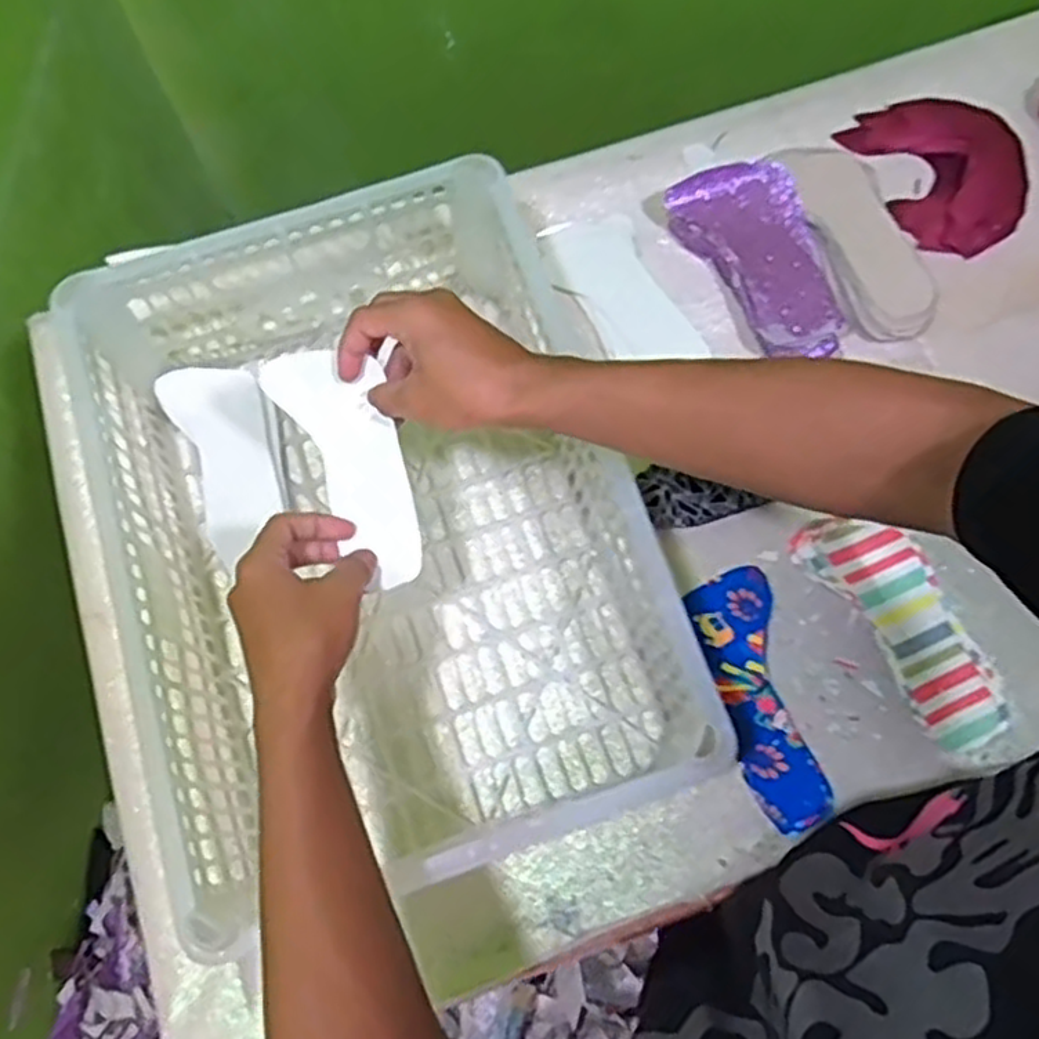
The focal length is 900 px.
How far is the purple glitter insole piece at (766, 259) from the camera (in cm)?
73.0
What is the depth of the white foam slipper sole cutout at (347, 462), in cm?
56.0
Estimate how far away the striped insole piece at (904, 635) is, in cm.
63.9
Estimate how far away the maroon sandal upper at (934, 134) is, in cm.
76.3
